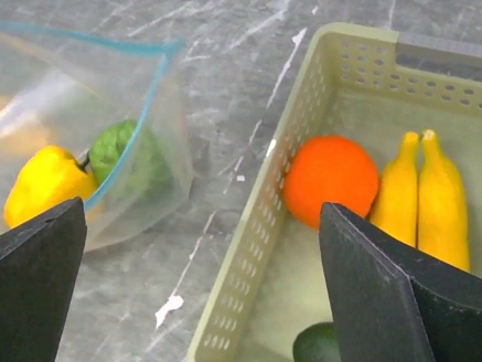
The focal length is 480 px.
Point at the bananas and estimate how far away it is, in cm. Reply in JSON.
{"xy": [428, 194], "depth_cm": 36.2}
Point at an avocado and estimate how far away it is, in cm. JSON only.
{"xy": [323, 361], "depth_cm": 32.3}
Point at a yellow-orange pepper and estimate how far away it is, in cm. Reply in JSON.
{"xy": [44, 180], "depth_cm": 41.7}
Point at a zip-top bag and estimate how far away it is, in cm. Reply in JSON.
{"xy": [20, 112], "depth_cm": 55.2}
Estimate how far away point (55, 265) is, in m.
0.124
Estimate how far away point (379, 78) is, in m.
0.418
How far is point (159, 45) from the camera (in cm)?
52.4
